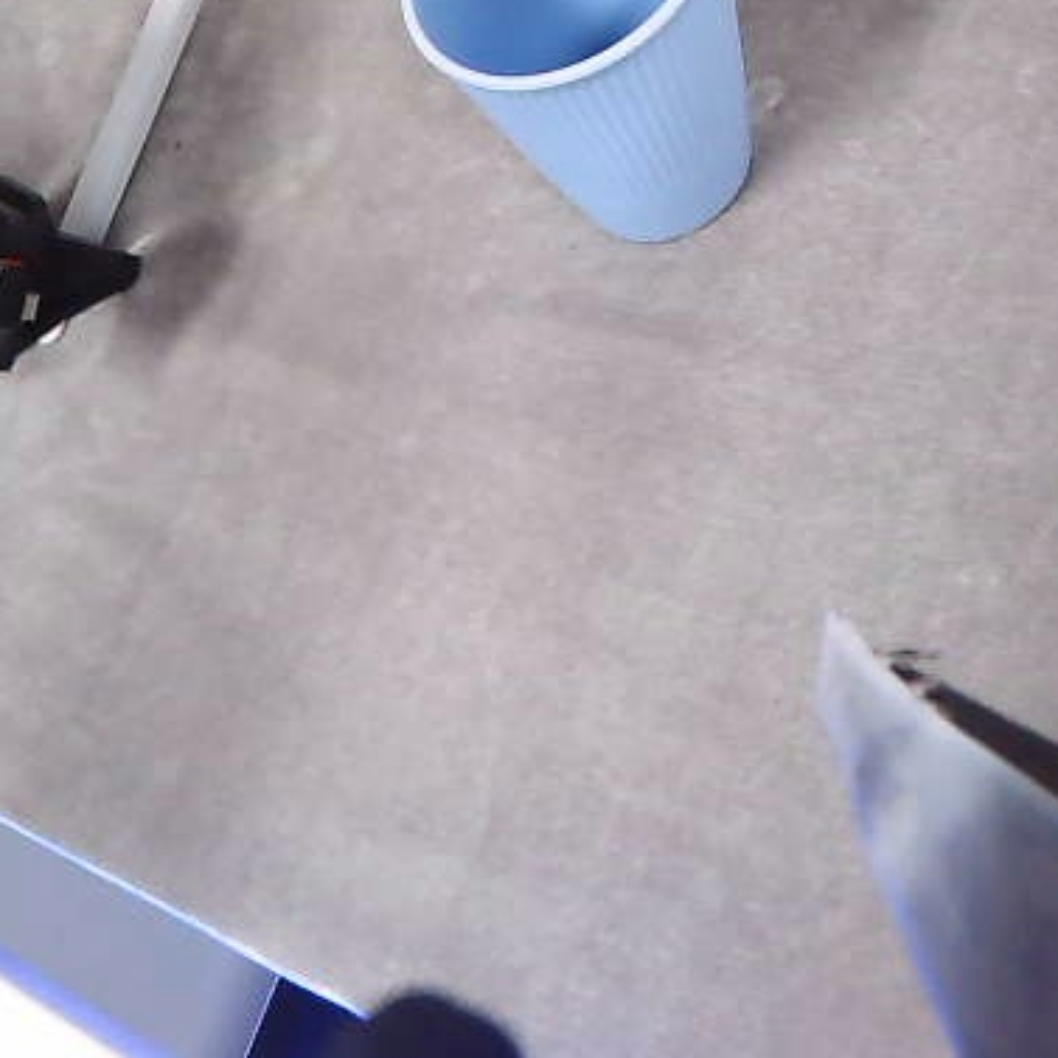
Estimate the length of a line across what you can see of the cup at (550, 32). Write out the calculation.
Real size ≈ 7.7 cm
Endpoints: (423, 50), (734, 8)
Size in pixels = √((734 - 423)² + (50 - 8)²) = 314 px
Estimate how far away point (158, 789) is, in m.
0.409
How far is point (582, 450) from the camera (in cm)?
38.7
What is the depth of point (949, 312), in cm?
35.4
